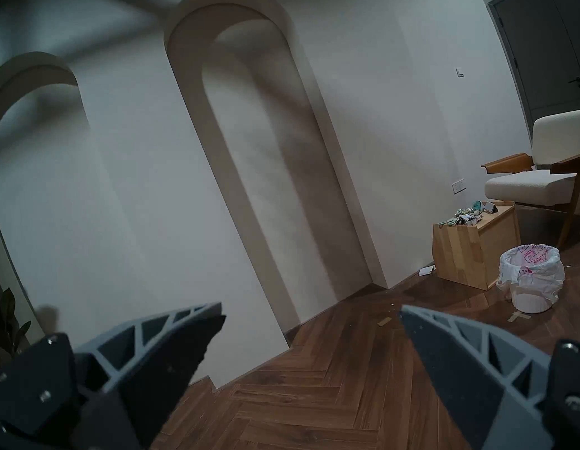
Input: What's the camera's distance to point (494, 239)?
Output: 1.35 m
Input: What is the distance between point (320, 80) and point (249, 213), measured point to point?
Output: 0.95 m
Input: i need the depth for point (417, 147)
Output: 1.89 m
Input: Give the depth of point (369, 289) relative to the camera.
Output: 1.94 m
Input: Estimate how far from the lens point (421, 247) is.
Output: 1.93 m
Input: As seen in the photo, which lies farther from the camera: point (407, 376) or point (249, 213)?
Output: point (249, 213)
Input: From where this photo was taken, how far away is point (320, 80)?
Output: 1.64 m
